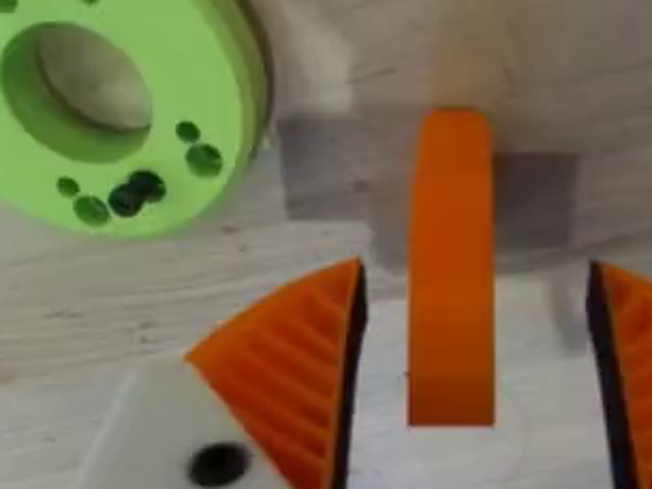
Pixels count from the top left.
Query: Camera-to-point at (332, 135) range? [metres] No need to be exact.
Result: 0.23m.
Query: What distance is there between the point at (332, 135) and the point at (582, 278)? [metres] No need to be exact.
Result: 0.09m.
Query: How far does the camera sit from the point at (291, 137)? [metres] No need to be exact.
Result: 0.24m.
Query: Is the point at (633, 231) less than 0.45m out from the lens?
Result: Yes.
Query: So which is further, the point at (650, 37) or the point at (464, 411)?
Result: The point at (650, 37).
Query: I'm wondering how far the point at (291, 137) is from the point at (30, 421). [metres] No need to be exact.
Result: 0.16m.
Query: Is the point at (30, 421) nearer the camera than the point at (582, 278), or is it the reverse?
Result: The point at (582, 278).
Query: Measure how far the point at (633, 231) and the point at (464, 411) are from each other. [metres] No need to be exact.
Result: 0.10m.
